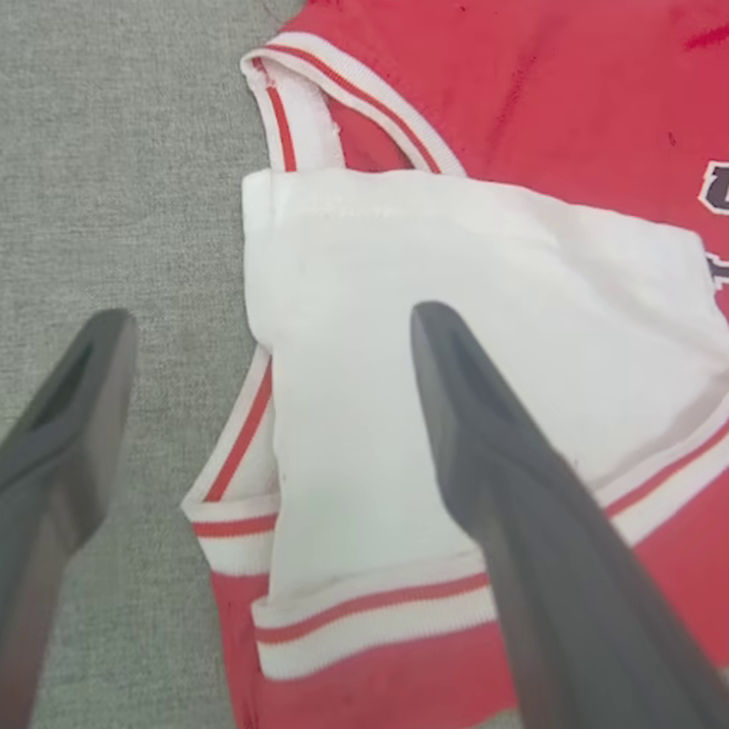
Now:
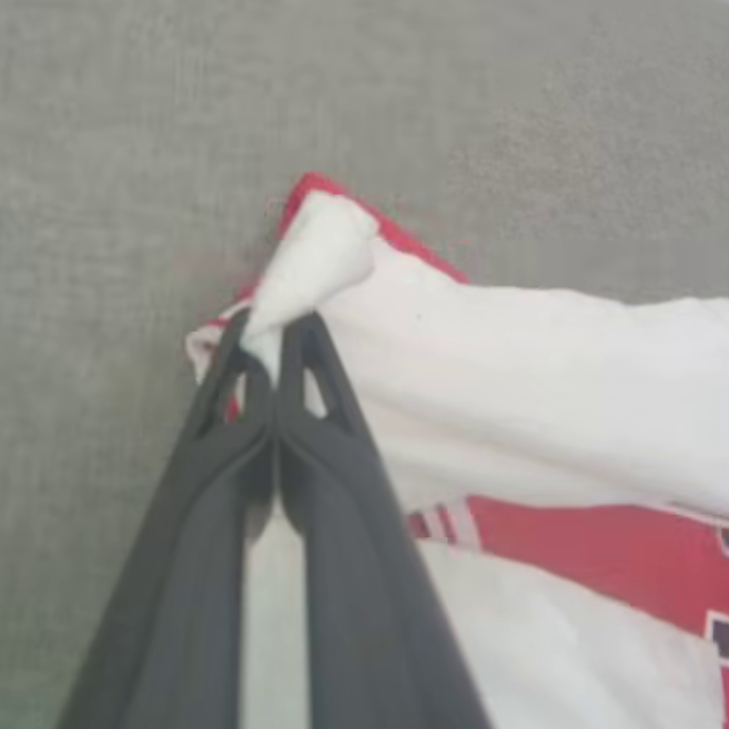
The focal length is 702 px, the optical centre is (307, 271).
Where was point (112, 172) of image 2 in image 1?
[151, 264]
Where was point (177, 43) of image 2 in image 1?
[187, 120]
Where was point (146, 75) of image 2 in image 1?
[164, 160]
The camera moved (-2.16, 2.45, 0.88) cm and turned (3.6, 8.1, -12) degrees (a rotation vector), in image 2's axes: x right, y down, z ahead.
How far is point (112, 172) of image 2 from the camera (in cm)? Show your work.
Match in image 1: (151, 264)
Lens distortion: small
With the camera's turn undone = (151, 264) rotated by (-3.6, -8.1, 12) degrees = (44, 264)
Parallax in y = 264 − 172 = 92 px
Pixels from centre = 264 − 271 = -7 px
Depth = (focal length × move down − pixels from centre × move ahead) / parallax = (702 × 2.45 − (-7) × 0.88) / 92 = (1719.9 − (-6.16)) / 92 = 1726.06 / 92 = 18.8 cm
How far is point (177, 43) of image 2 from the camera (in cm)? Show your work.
Match in image 1: (187, 120)
Lens distortion: small
With the camera's turn undone = (187, 120) rotated by (-3.6, -8.1, 12) degrees = (115, 129)
Parallax in y = 129 − 43 = 86 px
Pixels from centre = 129 − 271 = -142 px
Depth = (focal length × move down − pixels from centre × move ahead) / parallax = (702 × 2.45 − (-142) × 0.88) / 86 = (1719.9 − (-124.96)) / 86 = 1844.86 / 86 = 21.5 cm
